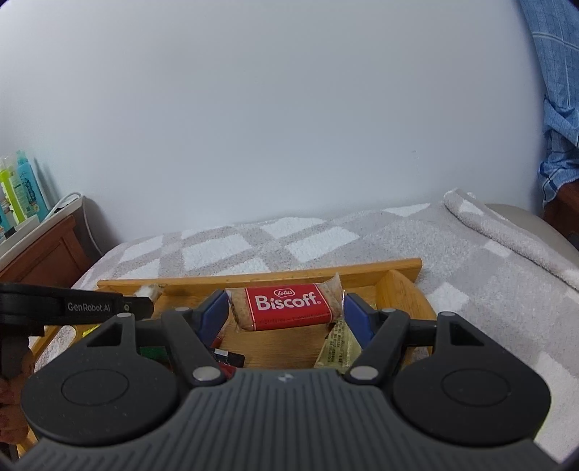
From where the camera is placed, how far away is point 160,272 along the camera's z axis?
0.338 metres

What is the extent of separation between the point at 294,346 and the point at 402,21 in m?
0.426

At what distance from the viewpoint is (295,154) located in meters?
0.411

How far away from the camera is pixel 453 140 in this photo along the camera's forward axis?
0.349 meters

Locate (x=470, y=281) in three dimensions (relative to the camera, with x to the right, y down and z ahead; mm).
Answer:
(170, 47, 204)

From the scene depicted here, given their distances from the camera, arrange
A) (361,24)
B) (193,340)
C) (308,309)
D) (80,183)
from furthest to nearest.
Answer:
(80,183), (361,24), (308,309), (193,340)

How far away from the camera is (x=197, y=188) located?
0.468m

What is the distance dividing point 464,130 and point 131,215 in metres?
0.661

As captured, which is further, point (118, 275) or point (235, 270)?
point (118, 275)

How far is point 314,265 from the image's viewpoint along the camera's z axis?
0.951 ft

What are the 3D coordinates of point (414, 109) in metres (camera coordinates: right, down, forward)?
(0.191, -0.180, 0.340)

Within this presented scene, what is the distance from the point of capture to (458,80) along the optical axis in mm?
300

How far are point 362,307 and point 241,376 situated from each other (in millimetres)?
68

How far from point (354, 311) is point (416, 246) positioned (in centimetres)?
20.2

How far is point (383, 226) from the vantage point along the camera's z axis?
34.4cm

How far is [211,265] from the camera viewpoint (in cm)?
33.7

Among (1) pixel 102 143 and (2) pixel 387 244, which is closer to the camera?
(2) pixel 387 244

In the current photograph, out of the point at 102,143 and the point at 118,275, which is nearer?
the point at 118,275

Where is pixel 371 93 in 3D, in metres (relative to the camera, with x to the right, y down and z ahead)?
(0.123, -0.199, 0.343)

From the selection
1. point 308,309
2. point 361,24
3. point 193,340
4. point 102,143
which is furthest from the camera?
point 102,143

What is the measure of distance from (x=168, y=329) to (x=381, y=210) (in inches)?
14.74

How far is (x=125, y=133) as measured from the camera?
43.0 cm

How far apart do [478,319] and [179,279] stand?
0.924 feet
